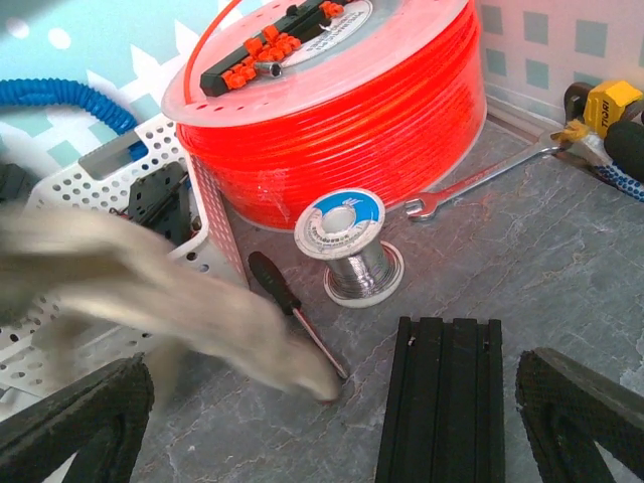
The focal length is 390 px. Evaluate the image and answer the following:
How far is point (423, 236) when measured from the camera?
311 millimetres

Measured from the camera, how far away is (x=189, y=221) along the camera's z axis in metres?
0.429

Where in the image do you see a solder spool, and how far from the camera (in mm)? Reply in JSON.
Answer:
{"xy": [347, 242], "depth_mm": 250}

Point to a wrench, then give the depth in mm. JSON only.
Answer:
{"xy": [481, 178], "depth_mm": 325}

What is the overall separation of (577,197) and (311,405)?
0.787 feet

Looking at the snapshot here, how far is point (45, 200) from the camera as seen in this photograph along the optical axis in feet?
1.563

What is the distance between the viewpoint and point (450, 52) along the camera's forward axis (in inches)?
11.55

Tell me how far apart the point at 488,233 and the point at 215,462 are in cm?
24.5

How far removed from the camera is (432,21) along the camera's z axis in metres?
0.285

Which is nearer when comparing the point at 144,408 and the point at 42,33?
the point at 144,408

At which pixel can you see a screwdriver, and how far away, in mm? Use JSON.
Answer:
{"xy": [277, 292], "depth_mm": 311}

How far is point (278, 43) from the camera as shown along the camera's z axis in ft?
1.118

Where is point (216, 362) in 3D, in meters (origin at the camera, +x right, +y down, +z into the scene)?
(-0.079, 0.095, 0.301)

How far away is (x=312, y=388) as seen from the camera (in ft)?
0.788

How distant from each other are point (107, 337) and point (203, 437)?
110 millimetres

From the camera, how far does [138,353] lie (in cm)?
31.6

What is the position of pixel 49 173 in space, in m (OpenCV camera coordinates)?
(-0.352, -0.086, 0.505)

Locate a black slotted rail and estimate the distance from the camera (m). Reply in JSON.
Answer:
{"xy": [440, 403], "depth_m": 0.210}

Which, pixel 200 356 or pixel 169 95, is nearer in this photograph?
pixel 200 356

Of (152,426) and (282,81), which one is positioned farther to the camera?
(282,81)

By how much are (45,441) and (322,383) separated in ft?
0.632
